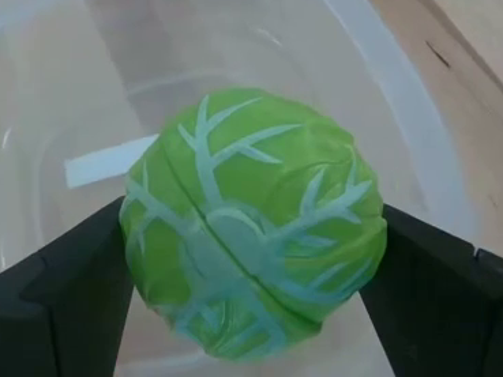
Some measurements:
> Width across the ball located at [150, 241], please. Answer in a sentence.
That'd be about 48 mm.
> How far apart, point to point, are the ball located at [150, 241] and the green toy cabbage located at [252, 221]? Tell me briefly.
Approximately 19 mm.
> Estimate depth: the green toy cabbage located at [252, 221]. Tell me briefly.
Estimated at 73 mm.
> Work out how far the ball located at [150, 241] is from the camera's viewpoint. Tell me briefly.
Looks like 80 mm.
